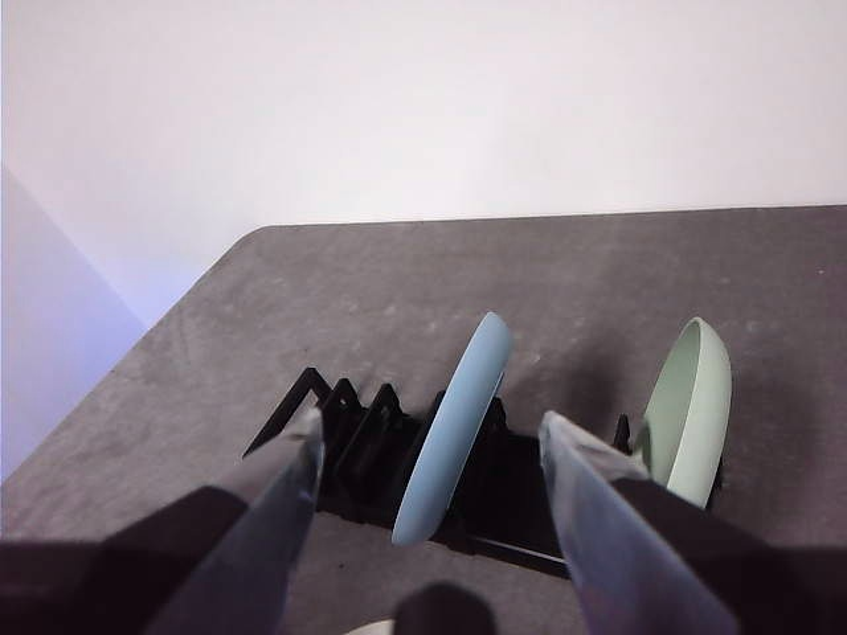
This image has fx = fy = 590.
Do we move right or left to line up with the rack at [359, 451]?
The rack at [359, 451] is positioned to the gripper's left.
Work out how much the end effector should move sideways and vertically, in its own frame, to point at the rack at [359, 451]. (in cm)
The in-plane displacement from the gripper axis to the rack at [359, 451] amounts to 6.8 cm left and 24.5 cm down.
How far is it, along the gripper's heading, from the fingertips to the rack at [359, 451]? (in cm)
Along the tool axis, the rack at [359, 451] sits beyond the tool tip by 35.4 cm.
